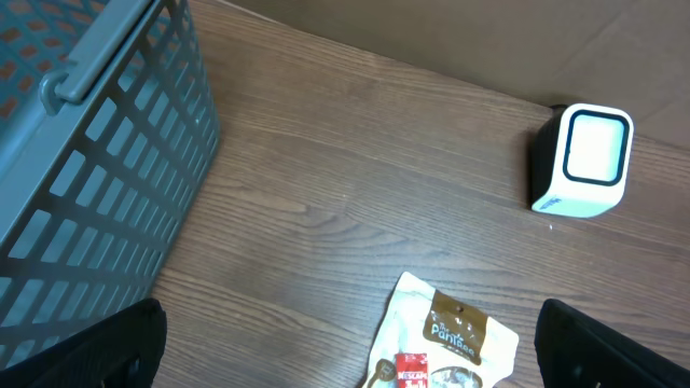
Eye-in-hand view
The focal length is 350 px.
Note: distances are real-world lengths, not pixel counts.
point-to-point distance the spot at pixel (588, 199)–the spot at pixel (541, 67):
18.3 centimeters
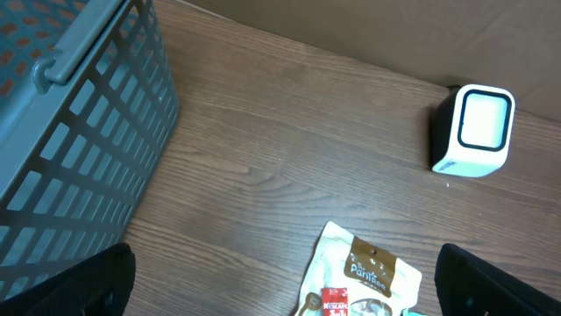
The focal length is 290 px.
point-to-point distance the spot at pixel (376, 157)–the spot at pixel (268, 195):
18.4 centimeters
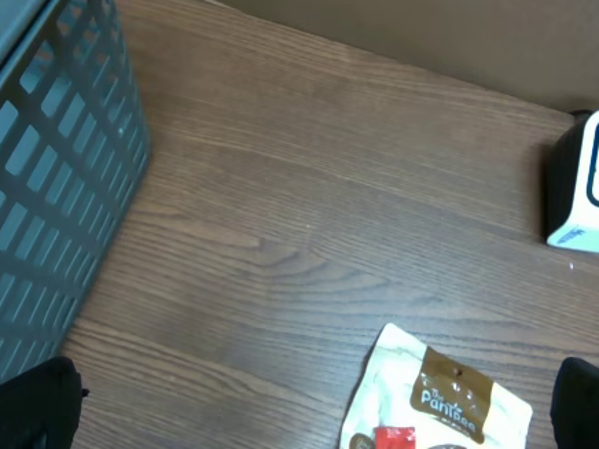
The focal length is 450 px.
point-to-point distance the spot at pixel (10, 124)–the spot at pixel (220, 228):
23.7 centimeters
